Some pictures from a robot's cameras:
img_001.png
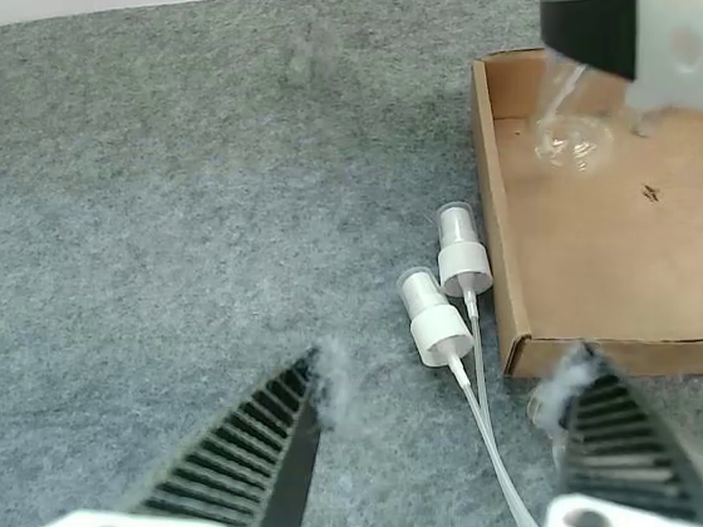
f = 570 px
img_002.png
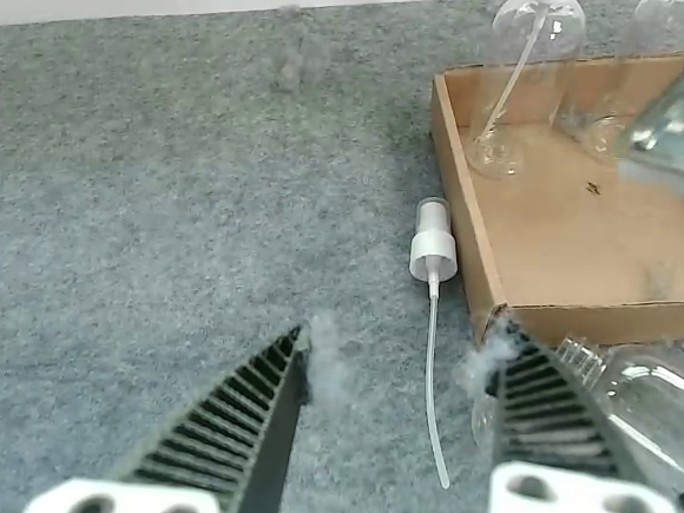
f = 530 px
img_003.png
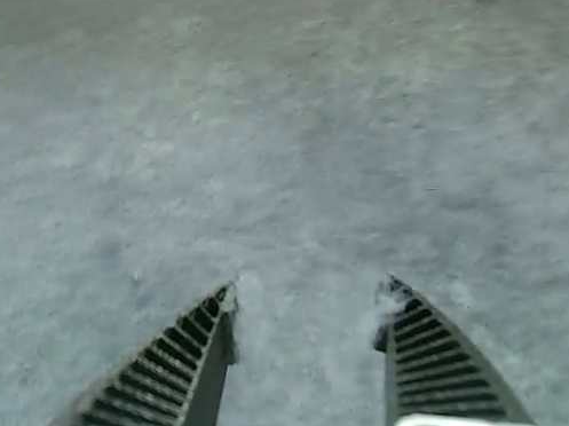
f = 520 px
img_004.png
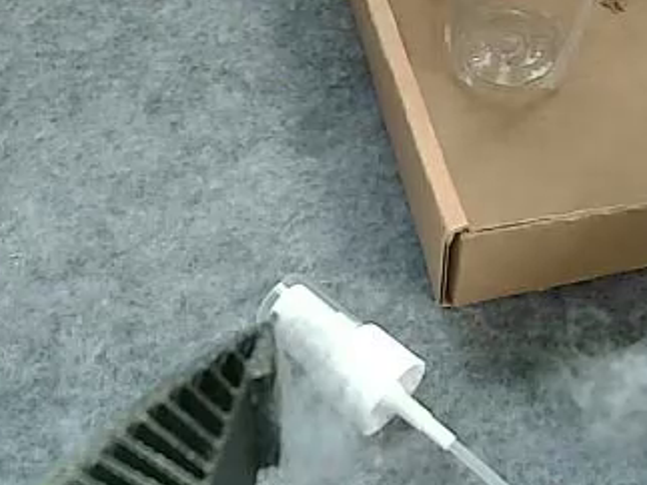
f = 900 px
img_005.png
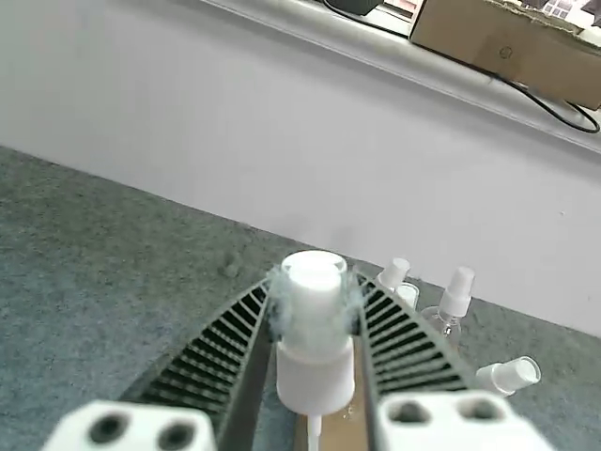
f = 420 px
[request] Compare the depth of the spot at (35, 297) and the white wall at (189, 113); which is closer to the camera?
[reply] The spot at (35, 297) is closer to the camera.
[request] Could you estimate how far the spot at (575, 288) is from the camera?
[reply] It's roughly 0.550 m from the lens.
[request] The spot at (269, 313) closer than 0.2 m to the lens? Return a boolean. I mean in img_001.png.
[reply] False
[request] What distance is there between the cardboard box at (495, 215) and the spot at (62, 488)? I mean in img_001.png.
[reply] approx 0.210 m
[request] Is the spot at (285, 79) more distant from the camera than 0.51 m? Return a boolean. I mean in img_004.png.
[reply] False
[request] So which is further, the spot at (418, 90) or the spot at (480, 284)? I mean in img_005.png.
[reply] That's the spot at (480, 284).
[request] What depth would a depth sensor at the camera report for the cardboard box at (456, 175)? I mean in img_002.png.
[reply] 0.257 m from the camera.
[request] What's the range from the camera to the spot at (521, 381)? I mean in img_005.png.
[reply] It's roughly 0.282 m from the lens.
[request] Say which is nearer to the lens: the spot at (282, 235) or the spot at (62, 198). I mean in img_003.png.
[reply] That would be the spot at (282, 235).
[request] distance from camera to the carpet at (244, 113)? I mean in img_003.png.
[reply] It's roughly 0.305 m from the lens.
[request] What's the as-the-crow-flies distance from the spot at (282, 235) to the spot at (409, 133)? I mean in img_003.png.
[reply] Straight line: 0.087 m.
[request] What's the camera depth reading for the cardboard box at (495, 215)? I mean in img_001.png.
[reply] Estimated at 0.236 m.
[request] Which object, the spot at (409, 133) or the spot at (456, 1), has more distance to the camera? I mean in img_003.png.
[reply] That's the spot at (456, 1).
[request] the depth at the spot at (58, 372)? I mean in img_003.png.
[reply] Close to 0.232 m.
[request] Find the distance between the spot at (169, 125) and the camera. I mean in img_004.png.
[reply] 0.275 m or so.
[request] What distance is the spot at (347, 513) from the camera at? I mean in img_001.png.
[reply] Approximately 0.216 m.
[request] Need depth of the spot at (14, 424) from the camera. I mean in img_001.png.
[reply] The spot at (14, 424) sits about 0.247 m away.
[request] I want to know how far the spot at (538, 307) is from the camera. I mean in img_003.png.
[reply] Looks like 0.211 m.
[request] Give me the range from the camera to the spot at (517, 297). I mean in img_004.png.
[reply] It's roughly 0.242 m from the lens.
